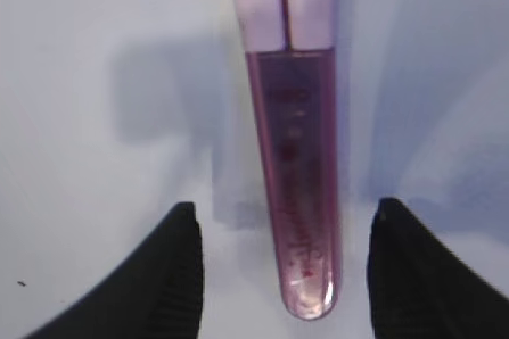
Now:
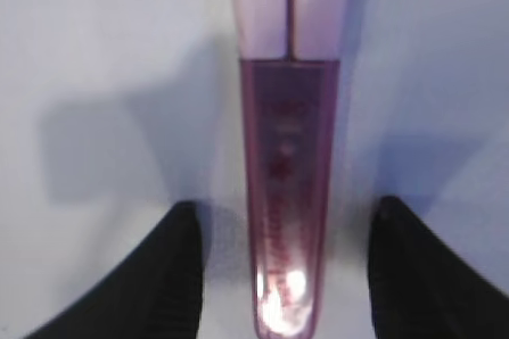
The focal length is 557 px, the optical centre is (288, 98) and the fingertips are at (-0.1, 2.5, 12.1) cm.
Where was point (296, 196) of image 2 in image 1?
[306, 176]
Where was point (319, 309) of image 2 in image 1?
[338, 281]
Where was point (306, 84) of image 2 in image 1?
[306, 72]
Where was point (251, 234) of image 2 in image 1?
[270, 210]
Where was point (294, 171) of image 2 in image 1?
[302, 152]
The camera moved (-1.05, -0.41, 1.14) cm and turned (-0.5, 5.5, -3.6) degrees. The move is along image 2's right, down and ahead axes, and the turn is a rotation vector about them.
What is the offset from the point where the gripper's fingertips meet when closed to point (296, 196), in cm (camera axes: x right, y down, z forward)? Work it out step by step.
Match in image 1: (306, 176)
Lens distortion: small
With the camera's turn undone = (306, 176) rotated by (0.5, -5.5, 3.6) degrees = (248, 170)
Parallax in x = 248 - 296 = -48 px
Pixels from centre = 248 - 288 = -40 px
Depth = (focal length * move right - pixels from centre * move ahead) / parallax = (557 * (-1.05) - (-40) * 1.14) / (-48) = (-584.85 - (-45.6)) / (-48) = -539.25 / (-48) = 11.2 cm
Right of the camera = (x - centre x) * depth / focal length = (296 - 288) * 11.2 / 557 = 0.2 cm
Down from the camera = (y - centre y) * depth / focal length = (196 - 98) * 11.2 / 557 = 2.0 cm
From the fingertips = (right, down, depth) - fingertips = (0.2, 2.0, 11.2) - (-0.1, 2.5, 12.1) = (0.3, -0.5, -0.9) cm
Would the fingertips close on that exact spot? yes
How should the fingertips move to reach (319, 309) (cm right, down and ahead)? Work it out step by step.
Match in image 1: (338, 281)
Lens distortion: small
With the camera's turn undone = (338, 281) rotated by (0.5, -5.5, 3.6) degrees = (273, 276)
Parallax in x = 273 - 319 = -46 px
Pixels from centre = 273 - 288 = -15 px
Depth = (focal length * move right - pixels from centre * move ahead) / parallax = (557 * (-1.05) - (-15) * 1.14) / (-46) = (-584.85 - (-17.1)) / (-46) = -567.75 / (-46) = 12.3 cm
Right of the camera = (x - centre x) * depth / focal length = (319 - 288) * 12.3 / 557 = 0.7 cm
Down from the camera = (y - centre y) * depth / focal length = (309 - 98) * 12.3 / 557 = 4.7 cm
From the fingertips = (right, down, depth) - fingertips = (0.7, 4.7, 12.3) - (-0.1, 2.5, 12.1) = (0.8, 2.2, 0.2) cm
Would the fingertips close on that exact spot? no
